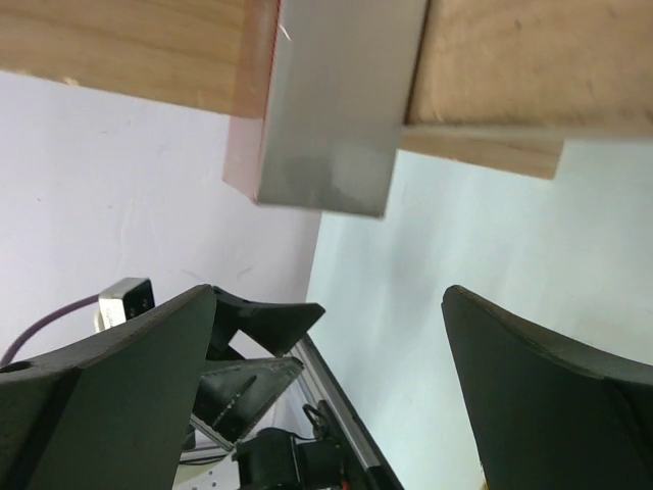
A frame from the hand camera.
The depth of the surface at (593, 50) is 68 mm.
The photo places the surface at (154, 218) at a depth of 673 mm.
Of the surface at (355, 228) and the surface at (531, 65), the camera is farther from the surface at (355, 228).
Looking through the camera, the surface at (403, 327) is about 480 mm away.
The surface at (411, 308) has a depth from the camera of 467 mm.
